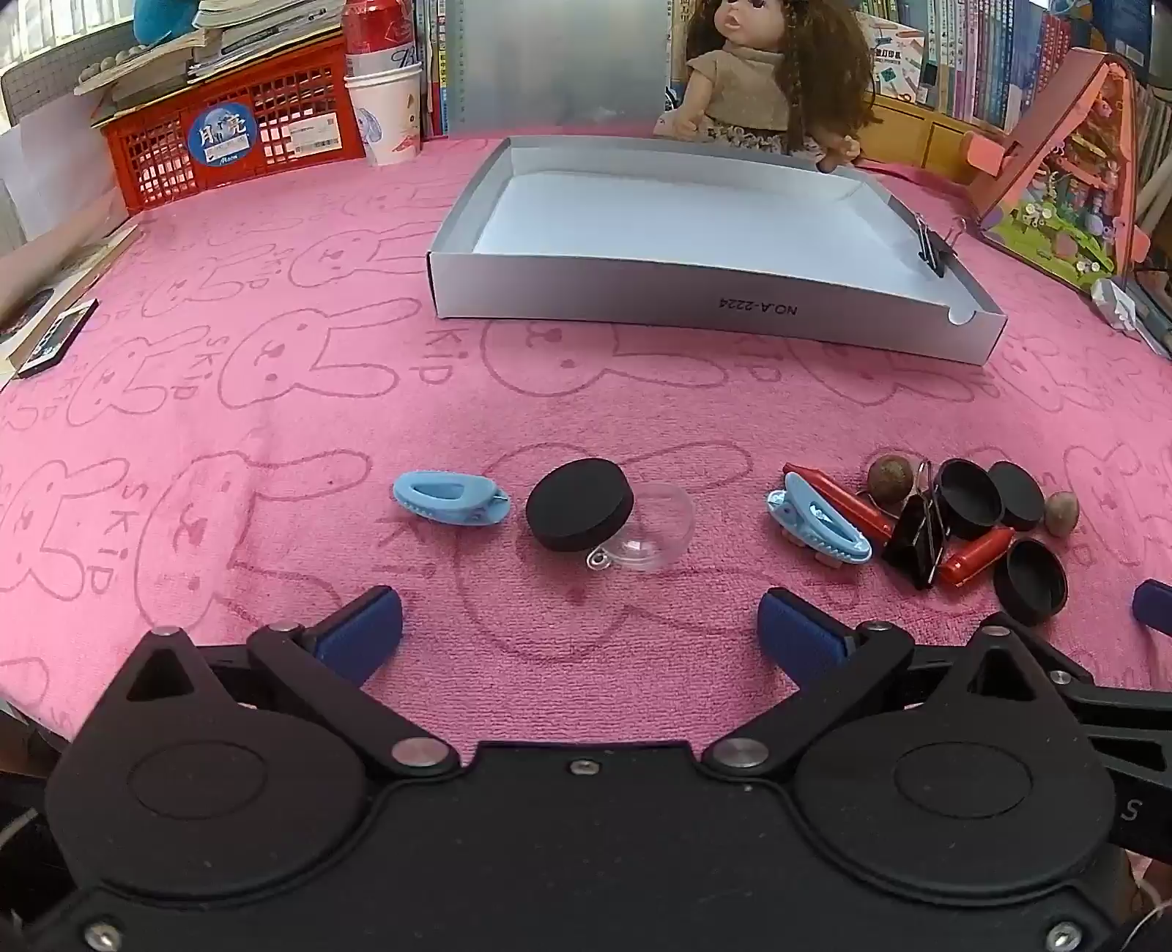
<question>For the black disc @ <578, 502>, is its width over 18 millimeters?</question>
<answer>Yes.</answer>
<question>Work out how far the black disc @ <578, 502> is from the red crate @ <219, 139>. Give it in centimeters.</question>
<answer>63.9 centimeters.</answer>
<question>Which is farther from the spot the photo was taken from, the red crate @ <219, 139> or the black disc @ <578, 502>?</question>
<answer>The red crate.</answer>
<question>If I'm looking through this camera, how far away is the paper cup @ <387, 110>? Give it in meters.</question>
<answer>0.410 meters.</answer>
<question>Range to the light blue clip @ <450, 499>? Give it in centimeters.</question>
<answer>16.9 centimeters.</answer>
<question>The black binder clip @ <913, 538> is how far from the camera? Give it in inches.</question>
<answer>6.2 inches.</answer>
